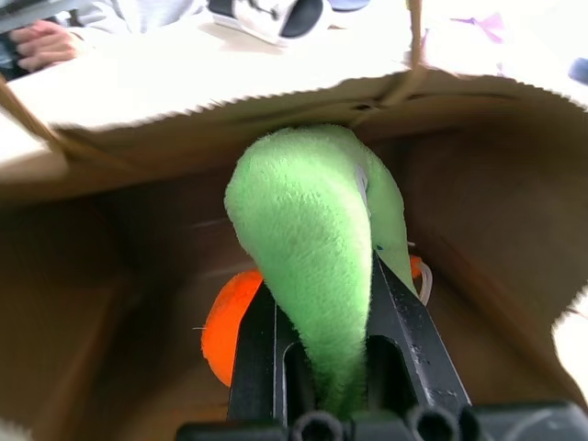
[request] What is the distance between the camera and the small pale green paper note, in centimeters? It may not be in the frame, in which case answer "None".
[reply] None
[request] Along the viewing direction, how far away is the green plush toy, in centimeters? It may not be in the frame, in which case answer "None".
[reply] roughly 5.9 centimetres
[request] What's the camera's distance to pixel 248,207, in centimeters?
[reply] roughly 6.4 centimetres
